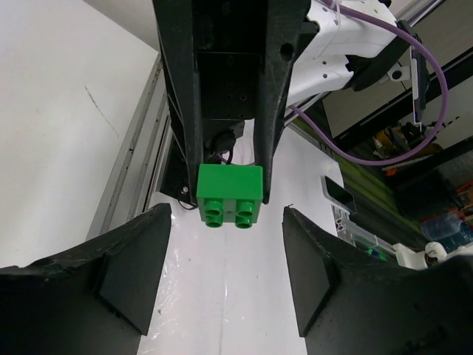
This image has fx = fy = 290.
(1) I want to know how far the green lego located at (229, 188) is from the camera. Report lengths in millimeters. No need to be exact. Tell me briefly.
Solution: The green lego located at (229, 188) has a depth from the camera of 141 millimetres.
(2) How wide does the green lego located at (229, 188) measure in millimeters? No need to be exact. Tell me briefly.
Solution: The green lego located at (229, 188) has a width of 32 millimetres.
